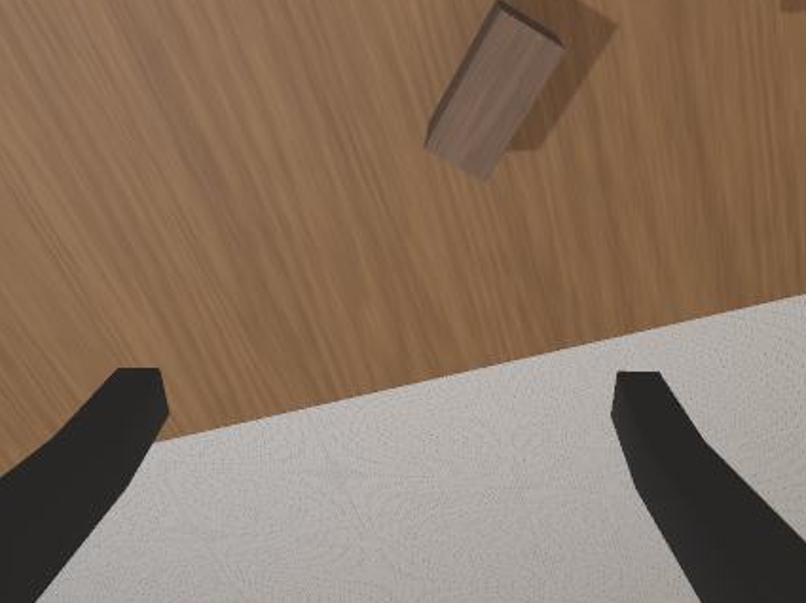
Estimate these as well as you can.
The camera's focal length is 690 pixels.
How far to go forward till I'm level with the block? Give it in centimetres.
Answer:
29.4 centimeters
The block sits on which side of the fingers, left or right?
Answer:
Right
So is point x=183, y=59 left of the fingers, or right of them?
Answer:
Left
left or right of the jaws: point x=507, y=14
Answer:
Right
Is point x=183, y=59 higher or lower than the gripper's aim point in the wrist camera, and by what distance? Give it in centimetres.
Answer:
Up: 0.6 centimeters
